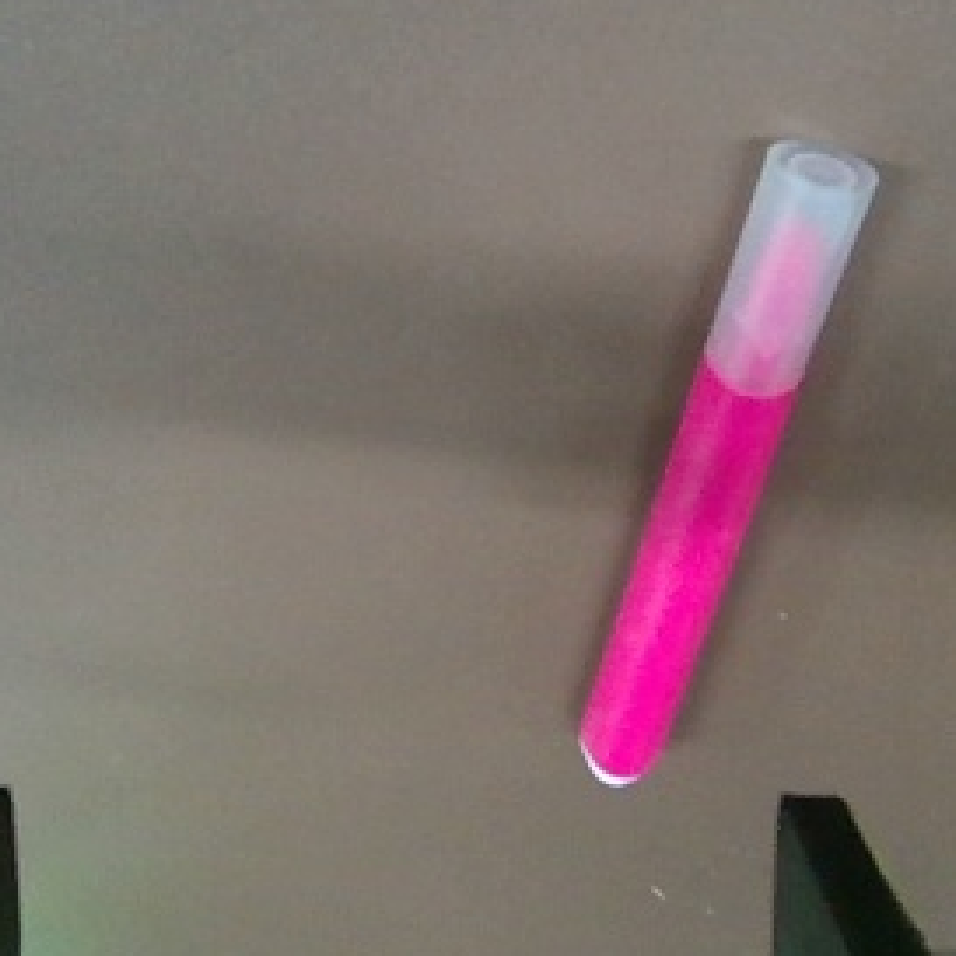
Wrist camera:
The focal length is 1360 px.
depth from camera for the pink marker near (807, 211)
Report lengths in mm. 188
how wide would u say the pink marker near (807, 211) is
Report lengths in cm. 1.5
